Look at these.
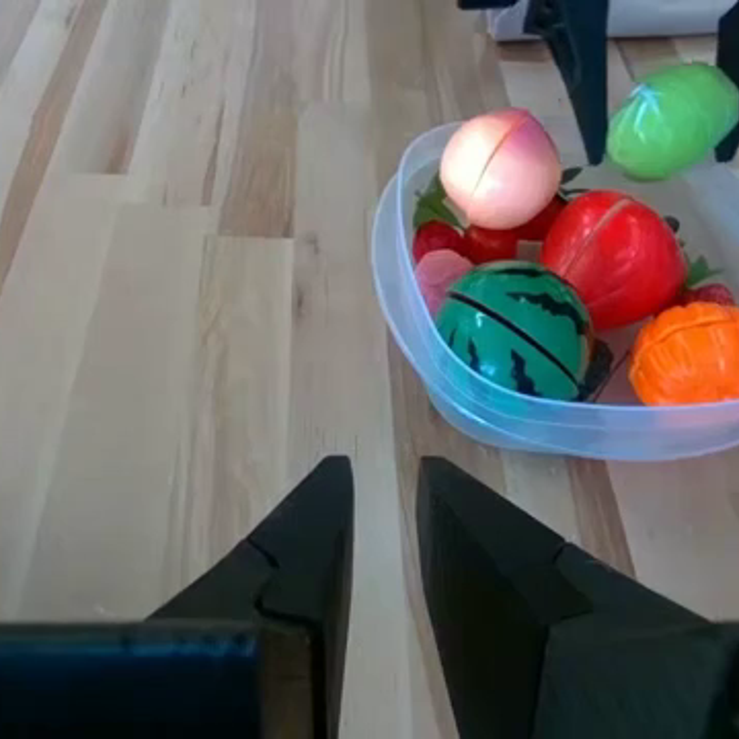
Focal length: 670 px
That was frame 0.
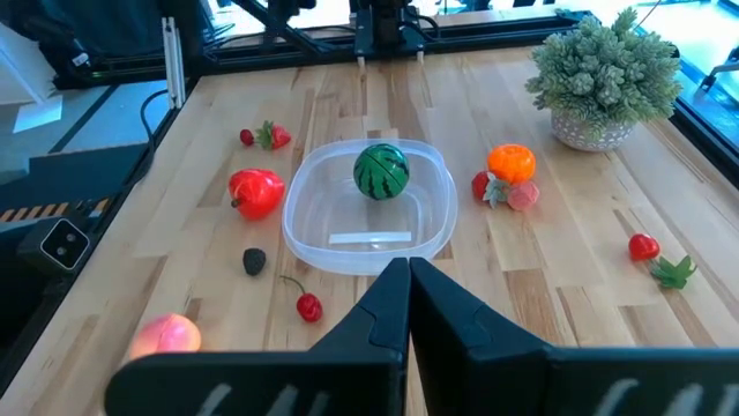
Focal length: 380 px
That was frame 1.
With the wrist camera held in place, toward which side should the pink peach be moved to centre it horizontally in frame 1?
Right
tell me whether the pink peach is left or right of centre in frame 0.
Right
